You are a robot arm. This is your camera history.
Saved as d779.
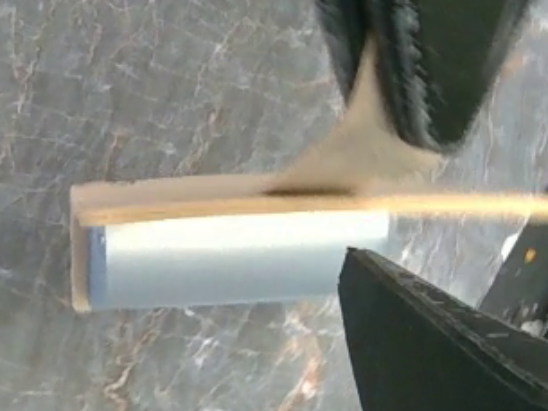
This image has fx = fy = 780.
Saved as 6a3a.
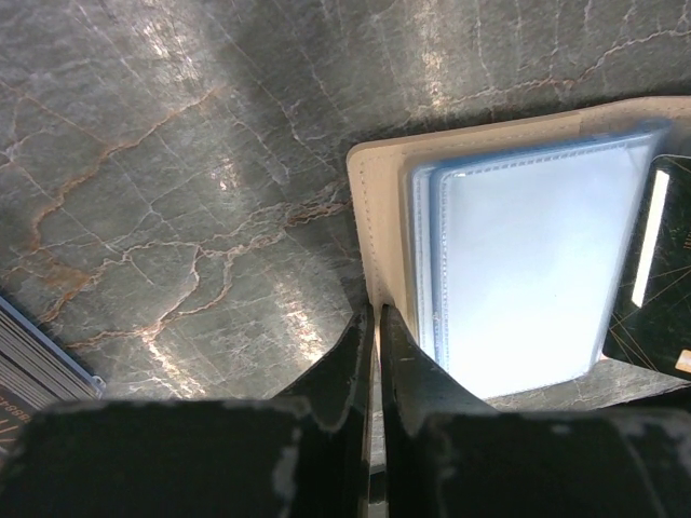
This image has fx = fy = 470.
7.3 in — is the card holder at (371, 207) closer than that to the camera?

yes

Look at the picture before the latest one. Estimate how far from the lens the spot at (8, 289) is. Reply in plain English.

The picture puts the spot at (8, 289) at a depth of 12.9 in.

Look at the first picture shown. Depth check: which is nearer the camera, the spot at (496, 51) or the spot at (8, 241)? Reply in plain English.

Weighing the spot at (496, 51) against the spot at (8, 241) for camera distance, the nearer is the spot at (496, 51).

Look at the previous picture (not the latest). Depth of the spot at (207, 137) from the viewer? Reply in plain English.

The spot at (207, 137) is at a depth of 14.0 in.

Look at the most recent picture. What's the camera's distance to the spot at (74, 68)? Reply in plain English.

Seen from the camera, the spot at (74, 68) lies at a depth of 3.9 in.

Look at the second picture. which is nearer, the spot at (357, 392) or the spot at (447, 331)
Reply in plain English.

Looking at the spot at (357, 392) and the spot at (447, 331), what sits nearer the lens is the spot at (357, 392).

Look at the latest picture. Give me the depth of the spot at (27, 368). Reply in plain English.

Measured from the camera, the spot at (27, 368) is 5.3 in away.

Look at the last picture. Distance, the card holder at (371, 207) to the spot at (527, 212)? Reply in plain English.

Going straight from the card holder at (371, 207) to the spot at (527, 212) covers 1.6 in.

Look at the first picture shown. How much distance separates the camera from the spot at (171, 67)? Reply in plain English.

From where the picture was taken, the spot at (171, 67) is about 14.2 in away.

